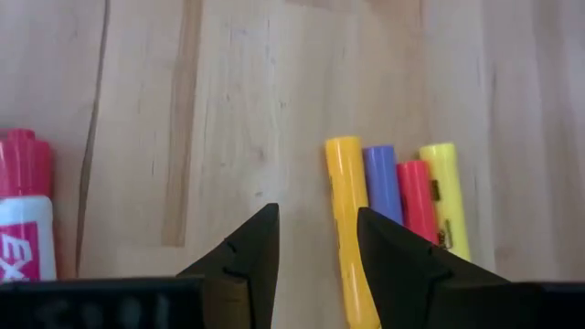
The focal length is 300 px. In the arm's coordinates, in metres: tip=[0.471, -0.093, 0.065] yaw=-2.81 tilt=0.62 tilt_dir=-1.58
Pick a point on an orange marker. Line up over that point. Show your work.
Orange marker: pixel (345, 210)
Going straight down, the gripper lands at: (294, 223)
Offset right in the picture ≈ 0.022 m
Offset up in the picture ≈ 0.006 m
Picture right, in the arm's axes = (cos(yaw), sin(yaw)) = (cos(-2.81), sin(-2.81)) = (-0.946, -0.326)
Picture up, in the arm's axes = (-sin(yaw), cos(yaw)) = (0.326, -0.946)
Move = offset right * picture right + offset up * picture up = 0.022 * (-0.946, -0.326) + 0.006 * (0.326, -0.946) = (-0.019, -0.013) m
Goal = tip + move = (0.471, -0.093) + (-0.019, -0.013) = (0.452, -0.106) m
Length of the move = sqrt((-0.019)^2 + (-0.013)^2) = 0.023 m
Lined up to begin with (within 0.02 m)? 0.023 >= 0.02, so no
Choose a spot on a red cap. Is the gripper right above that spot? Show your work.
Red cap: pixel (25, 166)
Going straight down, the gripper lands at: (294, 223)
Offset right in the picture ≈ -0.114 m
Offset up in the picture ≈ 0.020 m
Picture right, in the arm's axes = (cos(yaw), sin(yaw)) = (cos(-2.81), sin(-2.81)) = (-0.946, -0.326)
Picture up, in the arm's axes = (-sin(yaw), cos(yaw)) = (0.326, -0.946)
Move = offset right * picture right + offset up * picture up = -0.114 * (-0.946, -0.326) + 0.020 * (0.326, -0.946) = (0.114, 0.018) m
Goal = tip + move = (0.471, -0.093) + (0.114, 0.018) = (0.585, -0.075) m
Length of the move = sqrt(0.114^2 + 0.018^2) = 0.115 m
Lined up (within 0.02 m)? 0.115 >= 0.02, so no
